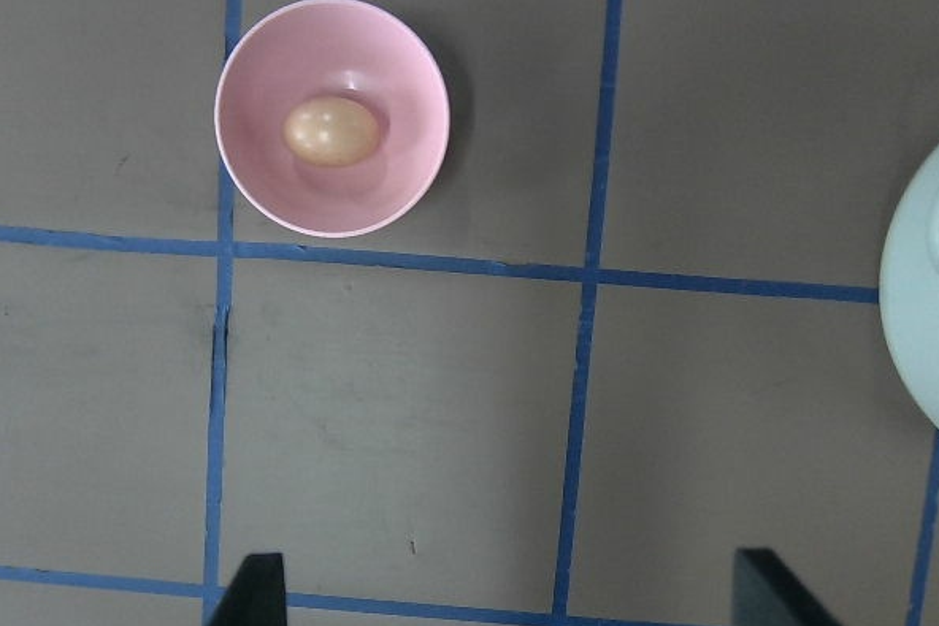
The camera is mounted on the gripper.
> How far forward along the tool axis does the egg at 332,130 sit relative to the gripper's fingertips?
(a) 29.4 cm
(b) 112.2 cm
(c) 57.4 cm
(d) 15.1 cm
a
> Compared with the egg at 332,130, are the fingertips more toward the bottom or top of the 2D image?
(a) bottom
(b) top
a
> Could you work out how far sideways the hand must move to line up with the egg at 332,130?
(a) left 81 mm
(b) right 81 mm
a
